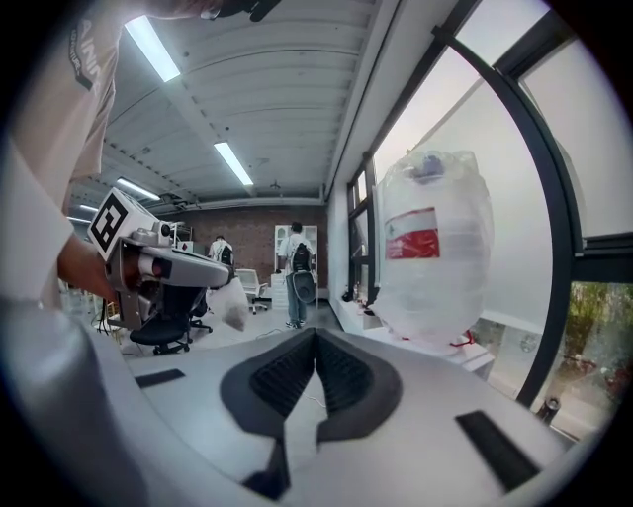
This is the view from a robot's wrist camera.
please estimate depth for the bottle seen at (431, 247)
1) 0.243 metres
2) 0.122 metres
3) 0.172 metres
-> 1)
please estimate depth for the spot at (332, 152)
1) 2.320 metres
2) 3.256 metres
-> 1)
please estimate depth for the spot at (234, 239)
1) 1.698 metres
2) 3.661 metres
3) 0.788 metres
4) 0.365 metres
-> 2)
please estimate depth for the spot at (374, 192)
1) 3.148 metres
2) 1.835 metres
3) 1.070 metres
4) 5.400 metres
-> 2)
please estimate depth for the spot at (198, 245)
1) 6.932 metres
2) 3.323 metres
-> 2)
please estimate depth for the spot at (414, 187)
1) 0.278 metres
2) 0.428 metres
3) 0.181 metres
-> 1)
